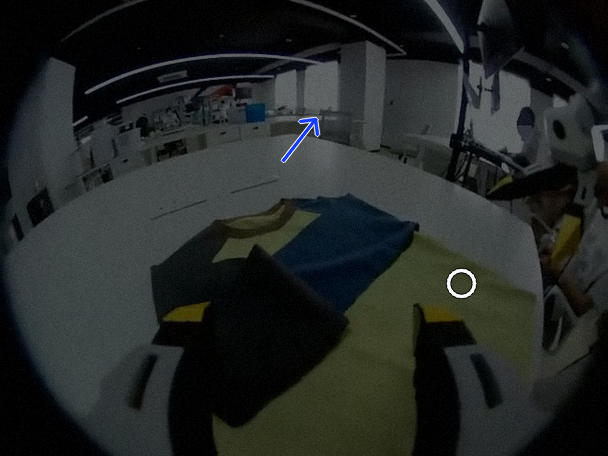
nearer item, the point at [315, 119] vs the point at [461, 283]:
the point at [461, 283]
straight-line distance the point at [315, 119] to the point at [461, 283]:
310 cm
